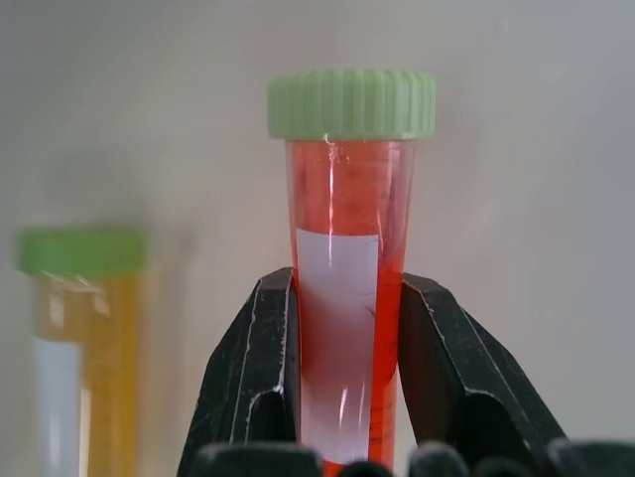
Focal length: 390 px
(1) How far into the scene is pixel column 441, row 335, counting from the camera (cm)? Round it. Use a full sentence.
Solution: Pixel column 441, row 335 sits 7 centimeters from the camera.
(2) Need the closer of pixel column 152, row 228 and the green screw cap at column 351, row 105 to the camera. Use a full sentence.
Solution: The nearer to the camera, of pixel column 152, row 228 and the green screw cap at column 351, row 105, is the green screw cap at column 351, row 105.
(3) Can you tell me whether pixel column 422, row 340 or pixel column 45, row 281 is closer to the camera? Use a full sentence.
Solution: Between pixel column 422, row 340 and pixel column 45, row 281, the one closer to the camera is pixel column 422, row 340.
(4) How much distance separates the camera from pixel column 491, row 352 (cm)? Round it. Use a full sentence.
Solution: Pixel column 491, row 352 appears at a camera distance of 7 centimeters.
(5) If I'm looking through this camera, how far away is pixel column 361, row 353 (cm)? Round it. Use a full sentence.
Solution: From the lens, pixel column 361, row 353 is about 8 centimeters away.
